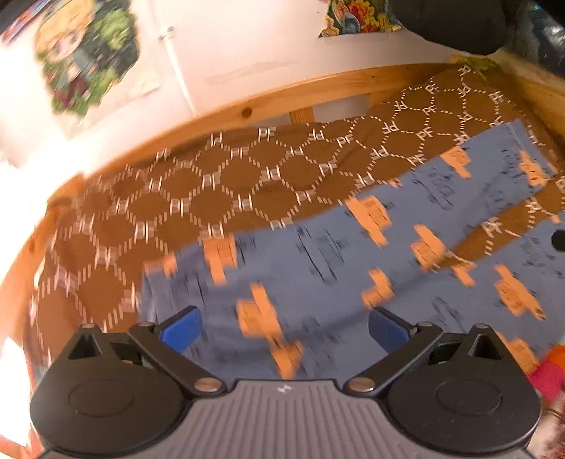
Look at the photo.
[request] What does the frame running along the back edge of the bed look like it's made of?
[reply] Wood
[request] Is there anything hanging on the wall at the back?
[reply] Yes, there are colourful pictures on the wall.
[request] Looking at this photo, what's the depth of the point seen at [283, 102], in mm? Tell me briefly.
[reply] I'd say 493mm.
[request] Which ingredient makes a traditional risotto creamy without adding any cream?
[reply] Starchy short-grain rice
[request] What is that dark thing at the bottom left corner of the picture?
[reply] A black gripper finger
